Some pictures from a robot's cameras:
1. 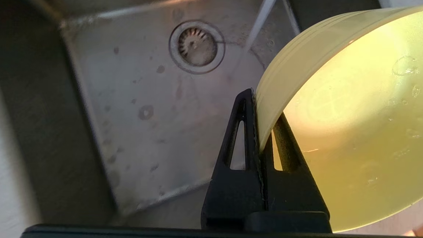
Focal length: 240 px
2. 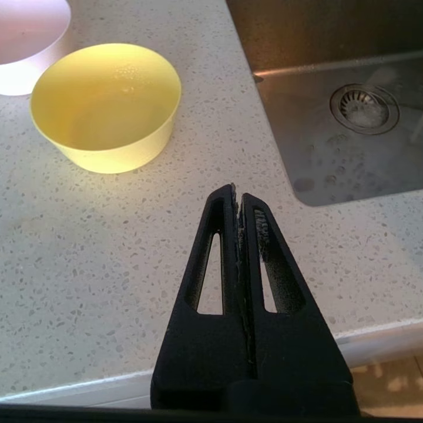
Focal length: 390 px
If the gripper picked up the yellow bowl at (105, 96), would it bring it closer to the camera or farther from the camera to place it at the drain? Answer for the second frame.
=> farther
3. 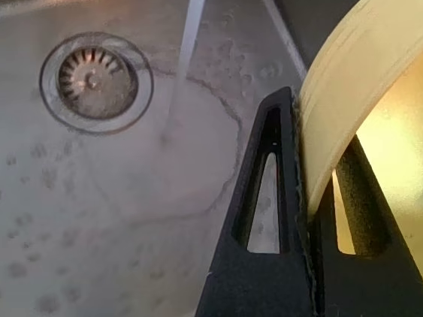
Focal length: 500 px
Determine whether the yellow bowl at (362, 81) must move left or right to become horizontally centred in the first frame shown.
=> left
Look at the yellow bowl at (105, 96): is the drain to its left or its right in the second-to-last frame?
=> right
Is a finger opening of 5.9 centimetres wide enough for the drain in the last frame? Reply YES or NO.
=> NO
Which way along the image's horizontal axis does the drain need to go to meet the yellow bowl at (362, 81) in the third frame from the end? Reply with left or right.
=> right
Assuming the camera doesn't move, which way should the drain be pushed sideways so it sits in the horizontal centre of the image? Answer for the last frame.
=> right
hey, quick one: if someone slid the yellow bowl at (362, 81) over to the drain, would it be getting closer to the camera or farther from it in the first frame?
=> farther
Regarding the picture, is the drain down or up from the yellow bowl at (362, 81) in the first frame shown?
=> up
